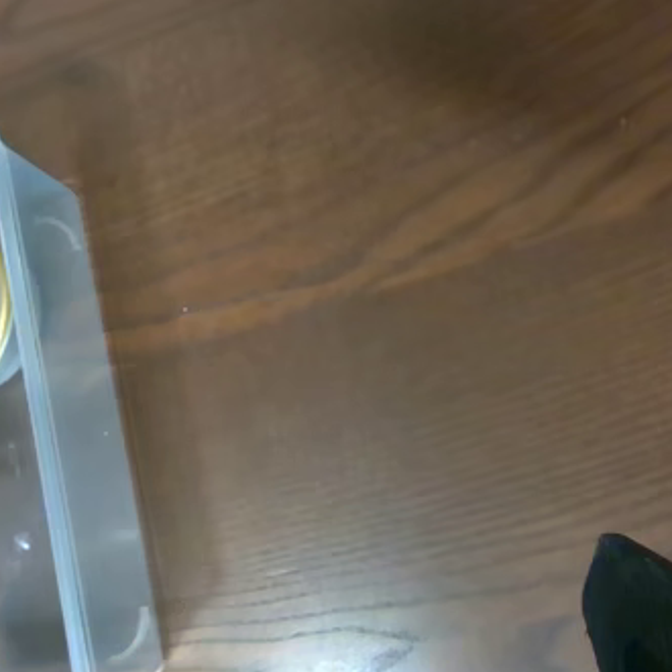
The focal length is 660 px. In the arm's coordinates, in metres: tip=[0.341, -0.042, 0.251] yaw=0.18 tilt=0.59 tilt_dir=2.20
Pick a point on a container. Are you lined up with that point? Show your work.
Container: at (7, 465)
Where the gripper would land: (403, 454)
Error right in the image ≈ -0.240 m
Error up in the image ≈ -0.013 m
Image right, in the arm's axes = (cos(yaw), sin(yaw)) = (cos(0.18), sin(0.18)) = (0.984, 0.179)
Image up, in the arm's axes = (-sin(yaw), cos(yaw)) = (-0.179, 0.984)
Move = error right × image right + error up × image up = -0.240 × (0.984, 0.179) + (-0.013) × (-0.179, 0.984) = (-0.234, -0.056) m
New position = tip + move = (0.341, -0.042) + (-0.234, -0.056) = (0.107, -0.098) m
Distance to move = √((-0.234)² + (-0.056)²) = 0.241 m
Lined up (within 0.02 m)? 0.241 ≥ 0.02, so no
